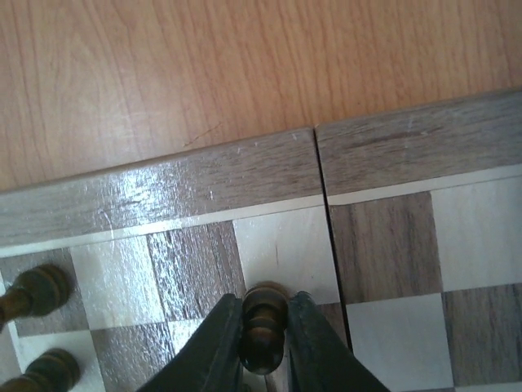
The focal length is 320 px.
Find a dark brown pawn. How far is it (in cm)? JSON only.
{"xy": [41, 290], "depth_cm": 10.3}
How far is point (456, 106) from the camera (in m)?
0.087
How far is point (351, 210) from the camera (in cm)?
9.4
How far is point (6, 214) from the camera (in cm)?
11.2
